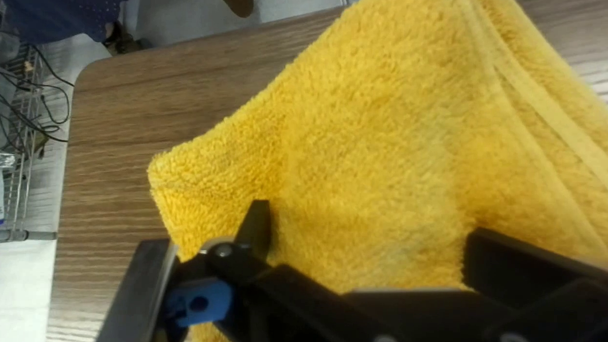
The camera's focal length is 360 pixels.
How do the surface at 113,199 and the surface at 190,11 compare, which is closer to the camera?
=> The surface at 113,199.
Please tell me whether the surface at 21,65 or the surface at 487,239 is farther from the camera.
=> The surface at 21,65.
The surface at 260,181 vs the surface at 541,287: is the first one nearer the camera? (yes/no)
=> No.
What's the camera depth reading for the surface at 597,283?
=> 8.7cm.
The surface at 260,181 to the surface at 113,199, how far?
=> 9.9cm.
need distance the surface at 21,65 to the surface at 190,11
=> 79.2cm.
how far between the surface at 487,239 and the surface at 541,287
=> 2.1cm.
